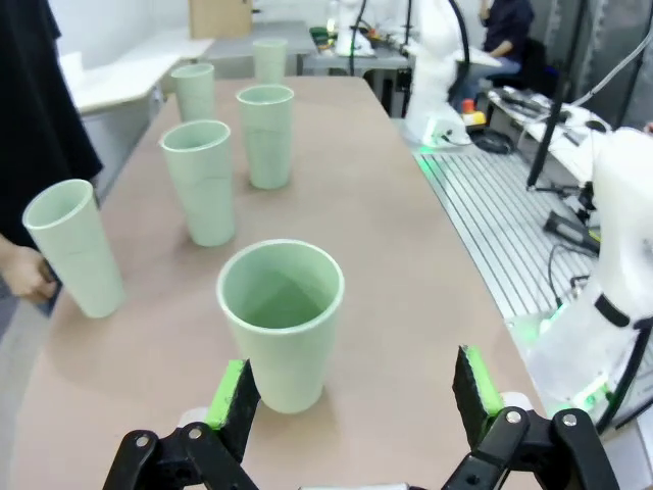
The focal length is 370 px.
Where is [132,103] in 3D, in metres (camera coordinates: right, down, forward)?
(-0.665, -0.503, 1.065)

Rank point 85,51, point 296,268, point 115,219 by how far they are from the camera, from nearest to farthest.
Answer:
point 296,268 < point 115,219 < point 85,51

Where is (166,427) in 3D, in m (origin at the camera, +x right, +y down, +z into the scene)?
(-0.162, 0.176, 0.319)

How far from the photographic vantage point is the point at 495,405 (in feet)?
0.316

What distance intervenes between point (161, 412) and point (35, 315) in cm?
171.2

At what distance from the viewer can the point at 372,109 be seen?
91.2cm

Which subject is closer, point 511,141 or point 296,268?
point 296,268

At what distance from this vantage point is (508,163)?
1.033 metres

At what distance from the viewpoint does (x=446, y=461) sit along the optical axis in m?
0.305

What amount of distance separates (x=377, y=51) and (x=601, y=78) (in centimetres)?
219.4

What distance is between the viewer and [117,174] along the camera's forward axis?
239.1 centimetres

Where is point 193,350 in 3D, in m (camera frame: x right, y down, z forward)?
(-0.151, 0.111, 0.387)

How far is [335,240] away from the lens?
532 mm

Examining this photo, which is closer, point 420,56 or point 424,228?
point 424,228

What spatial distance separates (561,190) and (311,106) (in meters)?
0.670

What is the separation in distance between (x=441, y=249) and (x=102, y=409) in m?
0.489

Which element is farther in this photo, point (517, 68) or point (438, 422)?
point (517, 68)

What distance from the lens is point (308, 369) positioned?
27.2cm

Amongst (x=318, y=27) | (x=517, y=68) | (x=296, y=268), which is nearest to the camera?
(x=296, y=268)

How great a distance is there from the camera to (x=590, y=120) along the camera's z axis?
3.867ft

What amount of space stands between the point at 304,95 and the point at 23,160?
2.388ft

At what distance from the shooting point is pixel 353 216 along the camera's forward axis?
1.883ft

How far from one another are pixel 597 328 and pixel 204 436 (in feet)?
1.614
